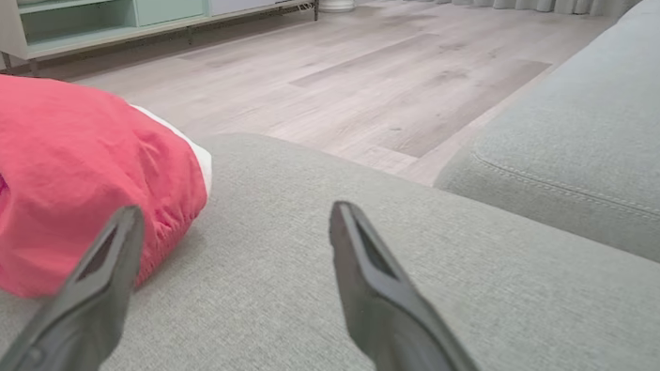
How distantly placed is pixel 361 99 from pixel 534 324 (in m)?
1.537

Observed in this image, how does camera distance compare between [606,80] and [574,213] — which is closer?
[574,213]

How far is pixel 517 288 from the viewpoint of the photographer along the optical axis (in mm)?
298

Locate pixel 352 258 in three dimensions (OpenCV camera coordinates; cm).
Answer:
(0.4, 1.4, 9.2)

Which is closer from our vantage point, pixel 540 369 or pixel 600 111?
pixel 540 369

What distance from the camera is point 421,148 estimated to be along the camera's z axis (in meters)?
1.376

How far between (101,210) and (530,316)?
0.797ft

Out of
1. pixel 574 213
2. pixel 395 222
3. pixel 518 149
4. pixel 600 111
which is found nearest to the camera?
pixel 395 222

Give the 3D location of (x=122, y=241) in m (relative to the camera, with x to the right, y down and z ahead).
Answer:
(-0.041, 0.012, 0.087)

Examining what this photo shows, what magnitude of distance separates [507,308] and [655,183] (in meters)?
0.310

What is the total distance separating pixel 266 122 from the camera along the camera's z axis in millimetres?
1522

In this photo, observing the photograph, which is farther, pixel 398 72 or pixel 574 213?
pixel 398 72

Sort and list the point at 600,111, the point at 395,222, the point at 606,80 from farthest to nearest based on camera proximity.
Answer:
the point at 606,80, the point at 600,111, the point at 395,222

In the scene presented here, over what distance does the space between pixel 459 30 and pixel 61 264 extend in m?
2.904

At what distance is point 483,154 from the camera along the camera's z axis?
577mm

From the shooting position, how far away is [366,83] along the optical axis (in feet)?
6.314

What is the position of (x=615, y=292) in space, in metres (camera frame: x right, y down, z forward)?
(0.164, 0.063, 0.307)

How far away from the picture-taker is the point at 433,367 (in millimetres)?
72

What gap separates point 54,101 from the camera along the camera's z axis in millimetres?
275

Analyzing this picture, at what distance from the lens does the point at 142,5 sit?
204.5 cm

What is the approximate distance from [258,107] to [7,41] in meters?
1.148

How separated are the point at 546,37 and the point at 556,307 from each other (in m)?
2.737

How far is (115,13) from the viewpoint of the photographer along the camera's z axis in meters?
2.010
